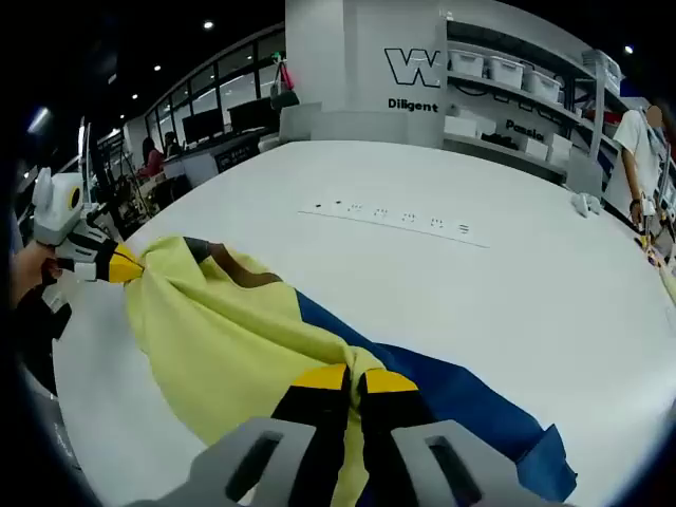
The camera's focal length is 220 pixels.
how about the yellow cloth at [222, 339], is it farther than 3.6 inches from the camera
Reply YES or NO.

YES

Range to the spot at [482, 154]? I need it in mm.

The camera is 1736 millimeters from the spot at [482, 154].

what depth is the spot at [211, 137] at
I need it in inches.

It's roughly 81.8 inches from the lens.

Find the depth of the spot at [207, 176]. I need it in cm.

167.1 centimeters, roughly.

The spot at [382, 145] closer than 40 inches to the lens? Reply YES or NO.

YES

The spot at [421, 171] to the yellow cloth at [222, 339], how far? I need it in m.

approx 0.526 meters

